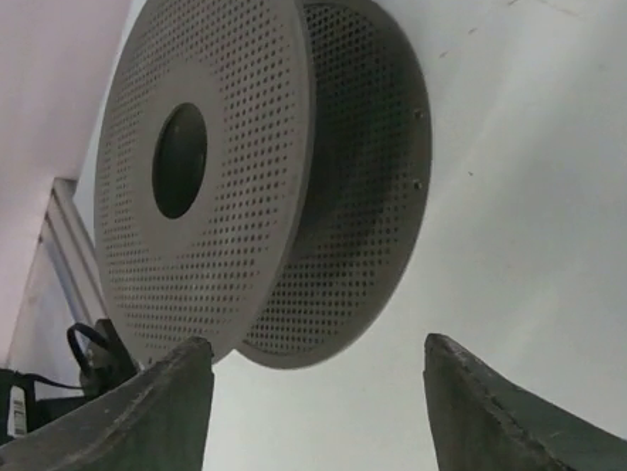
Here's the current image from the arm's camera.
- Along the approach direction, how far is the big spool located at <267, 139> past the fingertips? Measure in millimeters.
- Roughly 103 mm
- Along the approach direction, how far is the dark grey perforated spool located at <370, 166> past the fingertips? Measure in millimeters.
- Roughly 132 mm
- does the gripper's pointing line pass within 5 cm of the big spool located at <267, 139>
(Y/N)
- Y
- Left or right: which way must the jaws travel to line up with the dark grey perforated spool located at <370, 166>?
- Right
